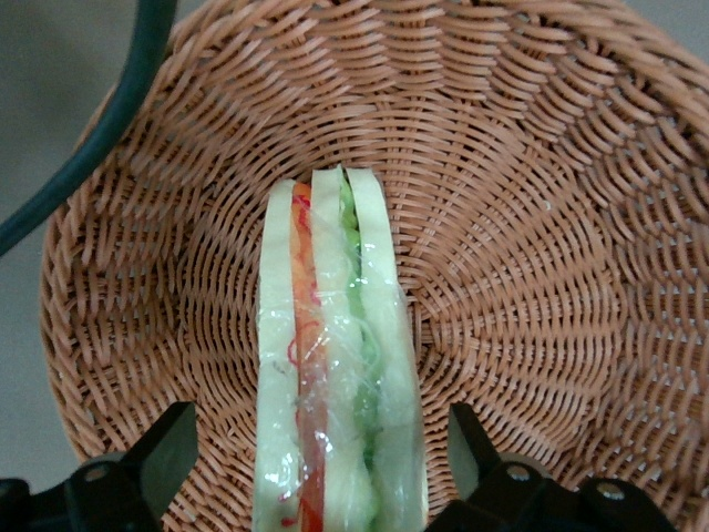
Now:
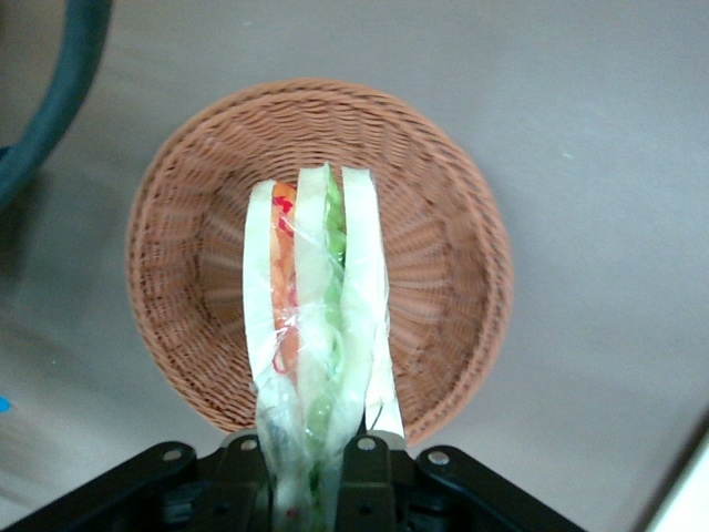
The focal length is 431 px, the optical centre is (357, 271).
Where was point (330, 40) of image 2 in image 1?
out of view
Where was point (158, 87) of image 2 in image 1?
out of view
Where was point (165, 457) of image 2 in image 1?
on the gripper
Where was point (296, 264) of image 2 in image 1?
moved
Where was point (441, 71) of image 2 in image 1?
out of view
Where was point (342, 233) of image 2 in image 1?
moved
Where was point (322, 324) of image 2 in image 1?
moved
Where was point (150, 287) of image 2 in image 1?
[90, 252]
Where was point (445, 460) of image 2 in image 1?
on the gripper
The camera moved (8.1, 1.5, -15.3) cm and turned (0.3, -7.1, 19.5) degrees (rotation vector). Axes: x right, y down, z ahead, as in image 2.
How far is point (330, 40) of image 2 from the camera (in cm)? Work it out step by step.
Match in image 1: out of view, so can't triangulate
Estimated depth ≈ 32.8 cm
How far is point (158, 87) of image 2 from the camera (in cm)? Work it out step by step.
Match in image 1: out of view, so can't triangulate
Estimated depth ≈ 35.6 cm
